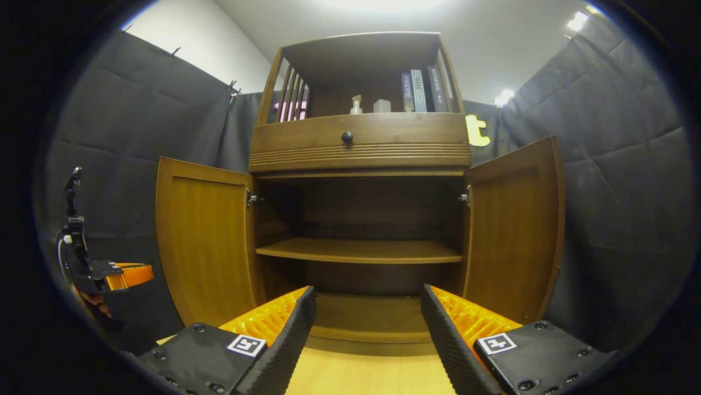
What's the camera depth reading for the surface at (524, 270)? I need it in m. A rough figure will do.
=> Around 0.20 metres
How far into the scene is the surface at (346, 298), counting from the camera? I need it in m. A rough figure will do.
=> Around 0.82 metres
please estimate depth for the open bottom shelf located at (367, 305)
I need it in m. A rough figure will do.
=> Around 0.76 metres
